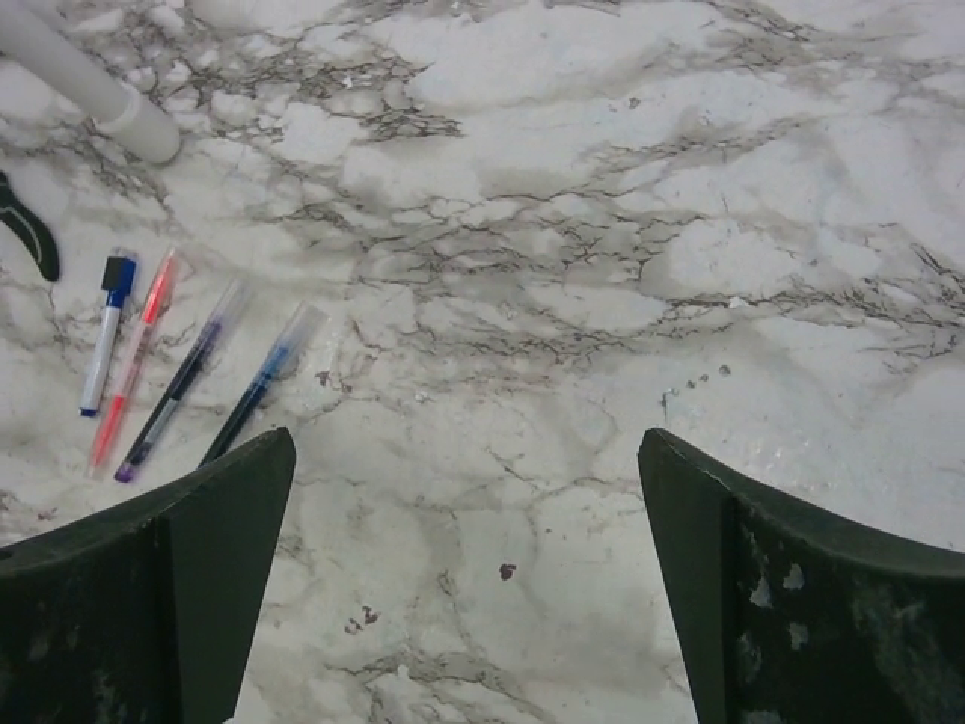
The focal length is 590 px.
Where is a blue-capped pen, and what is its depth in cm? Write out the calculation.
Position in the image: (122, 264)
Endpoints: (87, 415), (124, 251)
Apparent size = sqrt((124 - 87)**2 + (415 - 251)**2) = 168 px
Physical size ~ 10.7 cm
Distance from the camera = focal length * physical size / apparent size = 590 * 10.7 / 168 = 37.6 cm
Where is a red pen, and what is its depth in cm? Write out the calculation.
Position in the image: (162, 285)
Endpoints: (90, 473), (175, 250)
Apparent size = sqrt((175 - 90)**2 + (473 - 250)**2) = 239 px
Physical size ~ 15.1 cm
Distance from the camera = focal length * physical size / apparent size = 590 * 15.1 / 239 = 37.3 cm
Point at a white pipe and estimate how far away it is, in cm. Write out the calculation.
Position in the image: (125, 116)
Endpoints: (71, 99), (96, 65)
Apparent size = sqrt((96 - 71)**2 + (99 - 65)**2) = 42 px
Physical size ~ 2.4 cm
Distance from the camera = focal length * physical size / apparent size = 590 * 2.4 / 42 = 33.7 cm
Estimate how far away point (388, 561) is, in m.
0.322
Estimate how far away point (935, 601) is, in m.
0.050
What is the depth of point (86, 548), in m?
0.077
